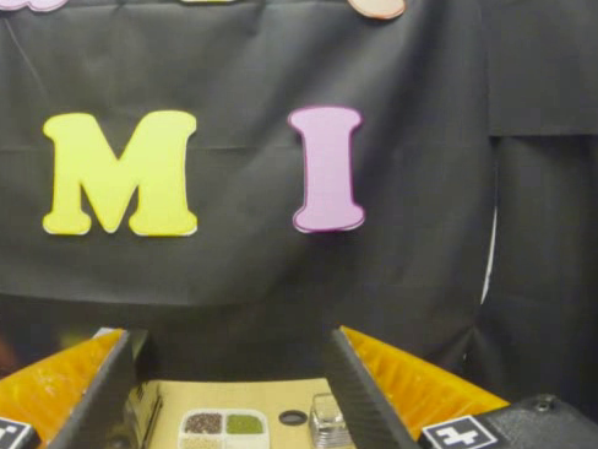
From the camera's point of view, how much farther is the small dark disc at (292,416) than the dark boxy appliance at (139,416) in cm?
17.8 cm.
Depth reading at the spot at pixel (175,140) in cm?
79.0 cm.
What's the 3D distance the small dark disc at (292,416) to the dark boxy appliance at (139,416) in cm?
30.2 cm.
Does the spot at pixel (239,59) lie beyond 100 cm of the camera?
No.
